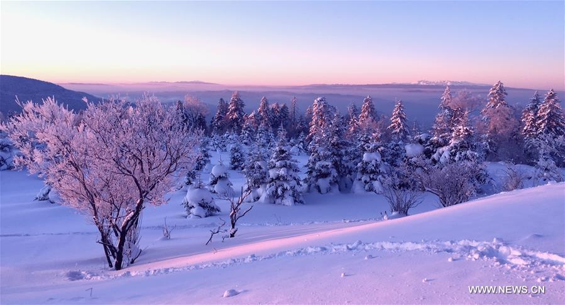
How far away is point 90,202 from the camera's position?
39.0ft

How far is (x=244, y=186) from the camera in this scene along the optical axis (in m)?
32.5

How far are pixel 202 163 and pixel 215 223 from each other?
772 inches

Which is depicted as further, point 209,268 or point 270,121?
point 270,121

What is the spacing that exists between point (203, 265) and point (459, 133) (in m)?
29.8

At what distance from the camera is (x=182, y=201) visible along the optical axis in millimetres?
28859

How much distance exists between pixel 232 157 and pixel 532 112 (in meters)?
36.0

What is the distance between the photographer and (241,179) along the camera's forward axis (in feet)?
133

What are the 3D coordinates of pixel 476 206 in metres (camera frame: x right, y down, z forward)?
(5.17, 1.43, 9.61)

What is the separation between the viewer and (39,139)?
10.8 meters

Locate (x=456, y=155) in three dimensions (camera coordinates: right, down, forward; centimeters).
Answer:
(1460, 24, 3019)

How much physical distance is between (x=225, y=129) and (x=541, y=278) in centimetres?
6806

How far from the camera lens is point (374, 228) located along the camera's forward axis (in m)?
9.12

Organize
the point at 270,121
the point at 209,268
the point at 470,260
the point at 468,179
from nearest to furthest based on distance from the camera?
the point at 470,260
the point at 209,268
the point at 468,179
the point at 270,121

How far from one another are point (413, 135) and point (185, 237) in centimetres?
2799

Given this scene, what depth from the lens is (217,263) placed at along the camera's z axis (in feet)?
26.7

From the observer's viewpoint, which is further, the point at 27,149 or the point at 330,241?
the point at 27,149

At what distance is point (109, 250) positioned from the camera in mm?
13461

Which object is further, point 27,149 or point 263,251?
point 27,149

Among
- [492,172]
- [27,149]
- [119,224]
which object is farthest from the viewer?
[492,172]

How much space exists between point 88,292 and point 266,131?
55.9 metres

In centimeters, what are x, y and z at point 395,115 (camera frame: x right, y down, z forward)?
(1443, -469, 4594)

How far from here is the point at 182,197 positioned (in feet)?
109
